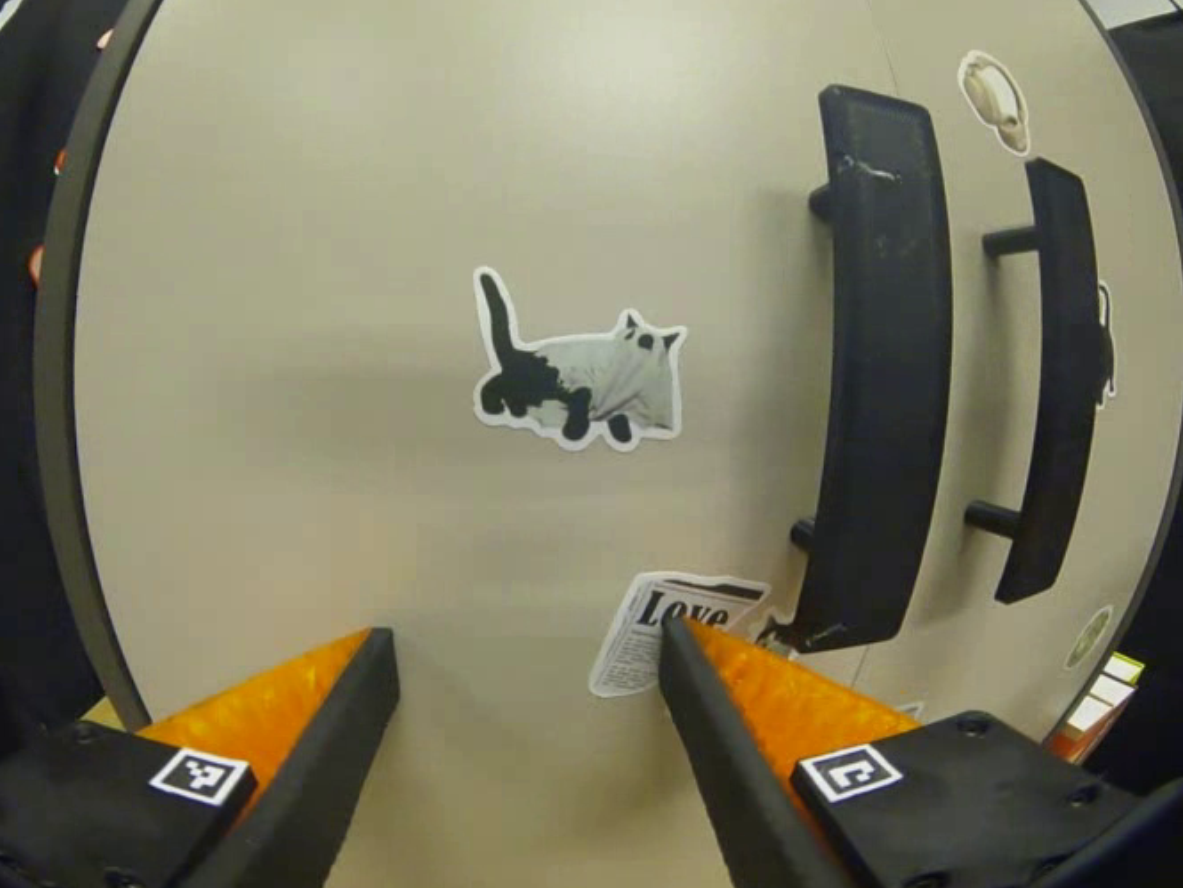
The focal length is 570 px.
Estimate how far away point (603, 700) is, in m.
0.15
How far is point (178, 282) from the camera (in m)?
0.15
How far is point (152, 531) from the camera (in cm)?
14.9
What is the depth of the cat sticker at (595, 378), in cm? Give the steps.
Actual span ≈ 5.6 cm
Edge pixels: (484, 346), (681, 403)
Apparent span = √((681 - 484)² + (403 - 346)²) = 205 px
Depth = focal length × actual span / apparent span = 570 × 5.6 / 205 = 15.6 cm
